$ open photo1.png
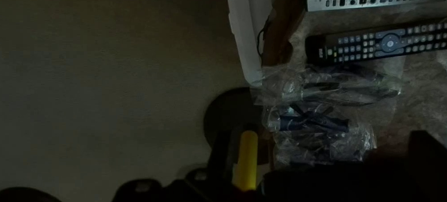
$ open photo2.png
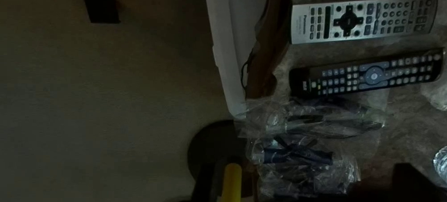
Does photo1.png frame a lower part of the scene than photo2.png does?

yes

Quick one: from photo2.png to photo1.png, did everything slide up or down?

up

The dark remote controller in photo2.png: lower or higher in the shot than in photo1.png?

lower

